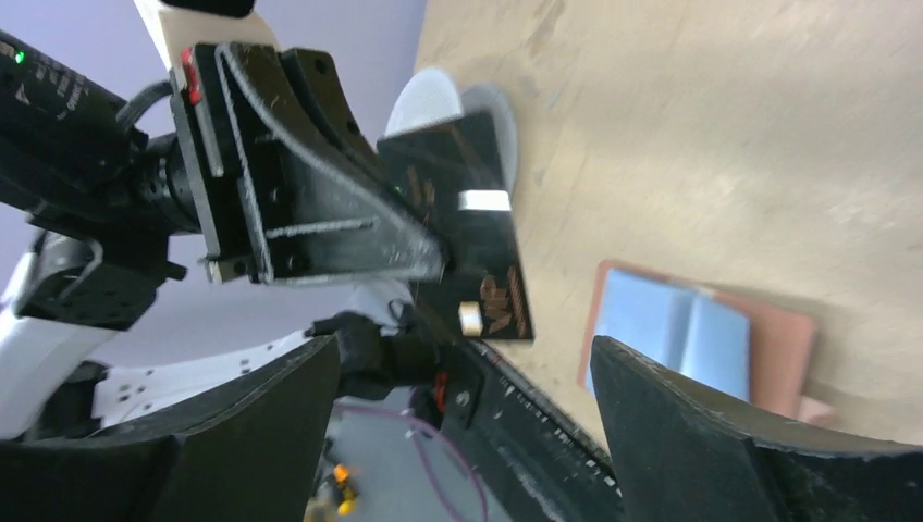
Operator: Compute the depth of the dark card near (x=490, y=262) in camera coordinates. I need it in cm.
Robot: 17.5 cm
Operator: How big is the sideways gap from the hand to the dark card near (x=490, y=262), and which way in cm?
Robot: right 0.9 cm
